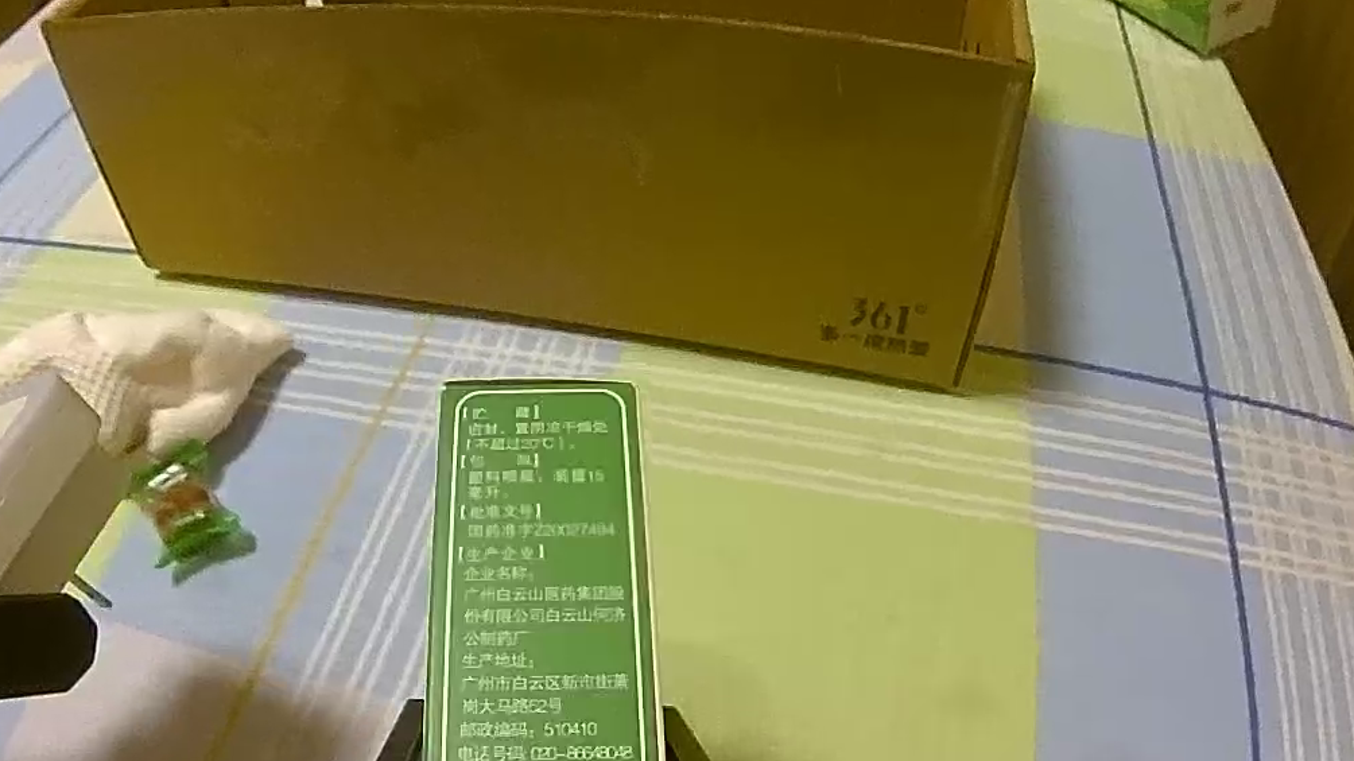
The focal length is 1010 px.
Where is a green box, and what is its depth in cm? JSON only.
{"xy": [543, 608], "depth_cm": 12.0}
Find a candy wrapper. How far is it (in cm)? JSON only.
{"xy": [185, 504], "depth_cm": 31.4}
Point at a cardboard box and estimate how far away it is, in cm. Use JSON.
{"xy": [555, 160], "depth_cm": 30.2}
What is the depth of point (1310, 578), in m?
0.27
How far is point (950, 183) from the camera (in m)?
0.26
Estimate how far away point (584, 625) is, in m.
0.12
